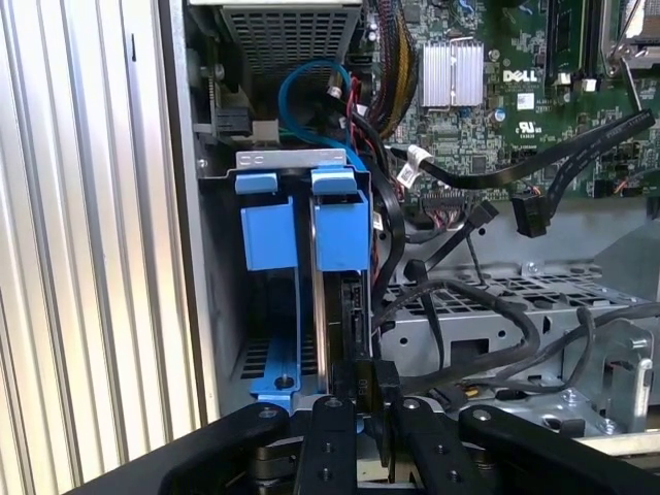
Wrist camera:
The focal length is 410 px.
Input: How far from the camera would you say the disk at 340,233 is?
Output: Around 15.9 cm
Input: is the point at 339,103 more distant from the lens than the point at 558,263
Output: Nope
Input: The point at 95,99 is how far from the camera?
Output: Around 29.3 cm
